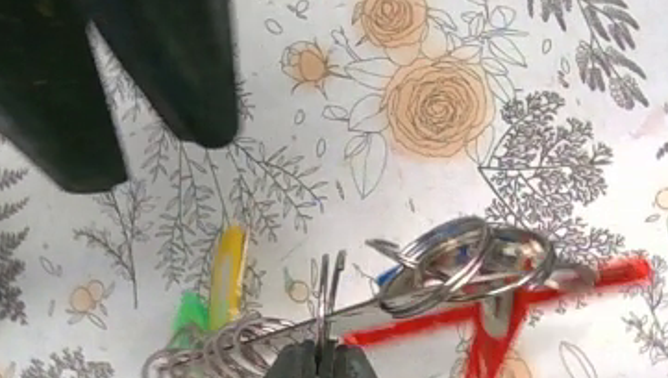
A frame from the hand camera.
**What's the as-the-crow-flies distance from the green tag at pixel (193,315) to the yellow tag at pixel (228,273)? A rough figure will do.**
2 cm

**Tell me which of the yellow tag at pixel (228,273) and the point at (39,112) sits nearer to the lens.**
The point at (39,112)

**From this vantage point, how far off is the green tag at pixel (193,315)? A rough figure will do.**
31 cm

